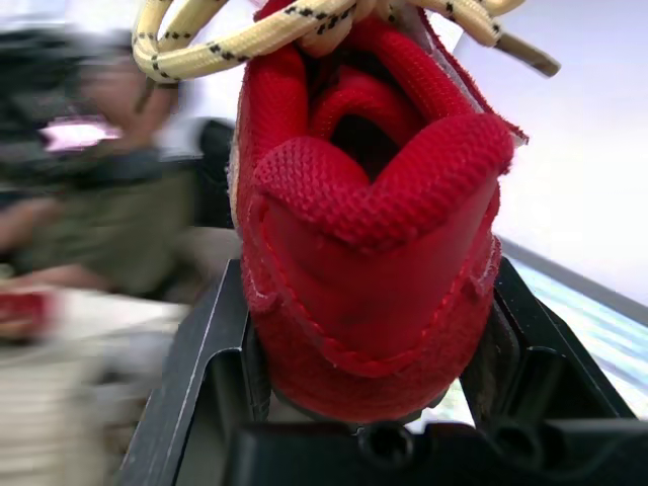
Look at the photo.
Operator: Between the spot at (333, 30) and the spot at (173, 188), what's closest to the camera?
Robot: the spot at (333, 30)
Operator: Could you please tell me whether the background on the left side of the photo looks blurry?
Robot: Yes, the background on the left looks blurry.
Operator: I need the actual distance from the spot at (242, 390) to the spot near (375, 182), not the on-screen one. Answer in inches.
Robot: approximately 1.6 inches
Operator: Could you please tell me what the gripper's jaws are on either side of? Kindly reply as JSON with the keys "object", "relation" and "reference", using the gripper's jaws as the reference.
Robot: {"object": "red shoe", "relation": "between", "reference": "gripper's jaws"}
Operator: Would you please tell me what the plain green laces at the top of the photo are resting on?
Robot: The laces are actually pale yellow with dark flecks.
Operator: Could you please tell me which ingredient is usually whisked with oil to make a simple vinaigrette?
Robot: Vinegar.
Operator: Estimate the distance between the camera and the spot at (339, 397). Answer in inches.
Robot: approximately 2.6 inches
